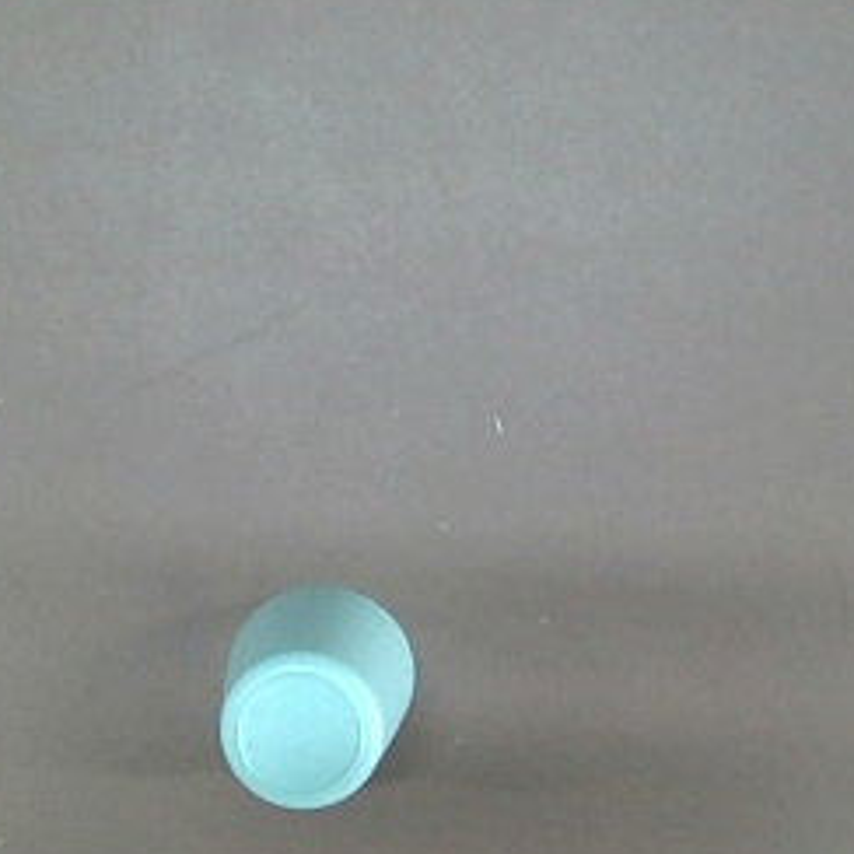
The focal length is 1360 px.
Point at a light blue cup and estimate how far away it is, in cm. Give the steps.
Pixel: (323, 659)
Edge pixels: (229, 670), (398, 726)
Size in pixels = sqrt((398 - 229)**2 + (726 - 670)**2) = 178 px
Actual size ~ 6.5 cm
Distance = focal length * actual size / size in pixels = 1360 * 6.5 / 178 = 49.7 cm
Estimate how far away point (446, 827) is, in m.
0.56
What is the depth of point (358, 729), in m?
0.46
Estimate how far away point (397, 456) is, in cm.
54.0
